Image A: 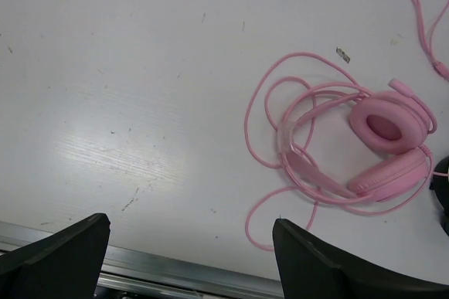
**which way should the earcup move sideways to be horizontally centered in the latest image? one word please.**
left

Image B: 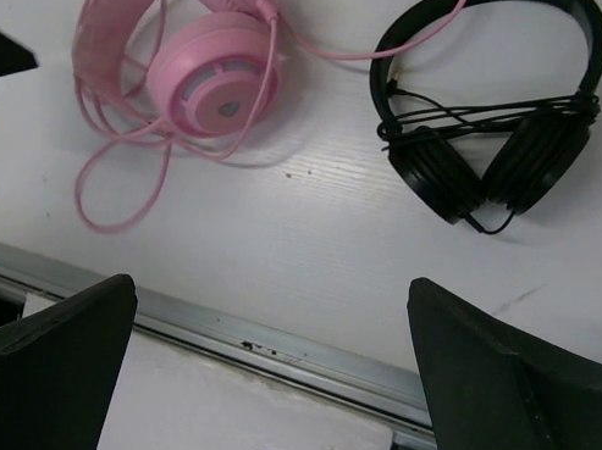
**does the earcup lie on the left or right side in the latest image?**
left

